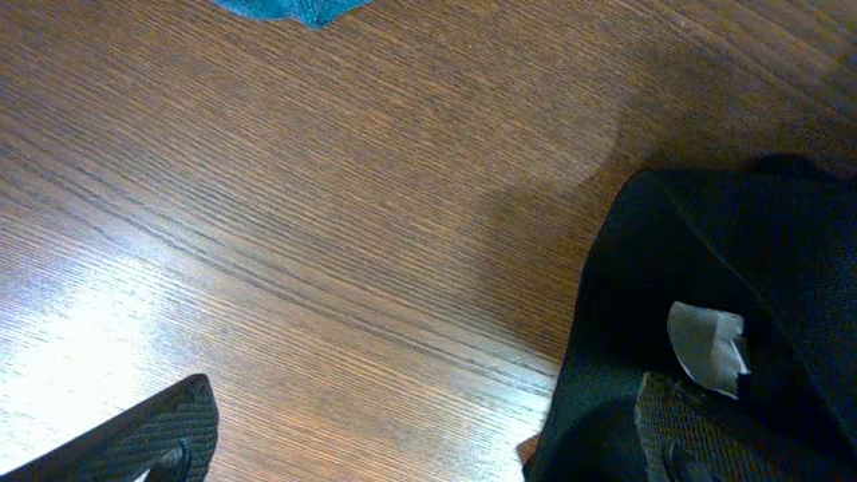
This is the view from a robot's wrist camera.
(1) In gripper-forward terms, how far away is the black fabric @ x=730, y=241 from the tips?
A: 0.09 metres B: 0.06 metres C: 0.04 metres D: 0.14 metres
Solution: B
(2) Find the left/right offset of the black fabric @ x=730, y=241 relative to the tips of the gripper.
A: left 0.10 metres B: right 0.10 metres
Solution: B
